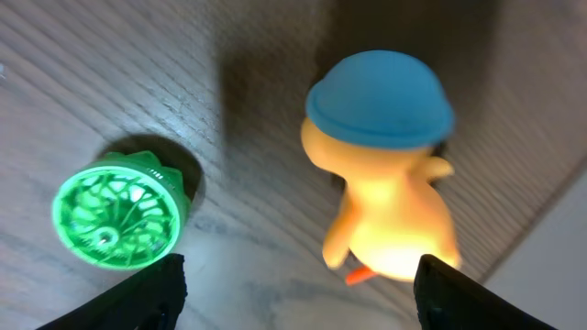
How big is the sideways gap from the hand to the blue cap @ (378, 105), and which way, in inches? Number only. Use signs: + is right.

+1.2

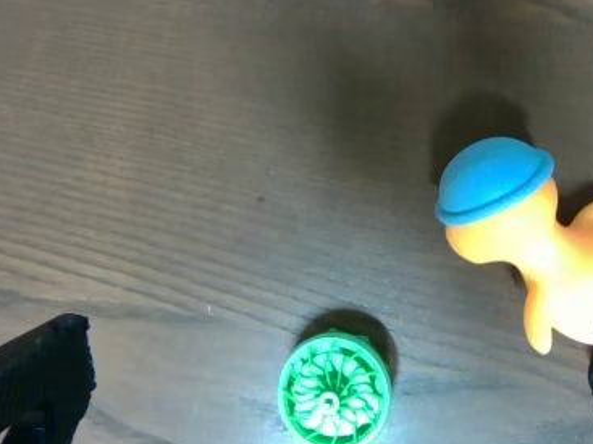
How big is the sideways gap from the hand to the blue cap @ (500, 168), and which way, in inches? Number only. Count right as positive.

+2.7

